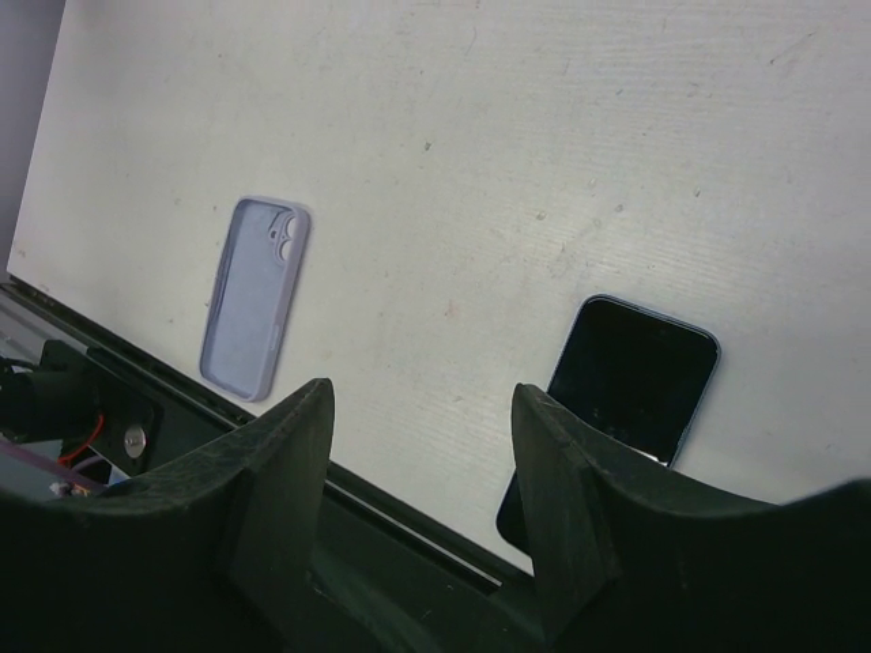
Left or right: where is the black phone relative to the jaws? right
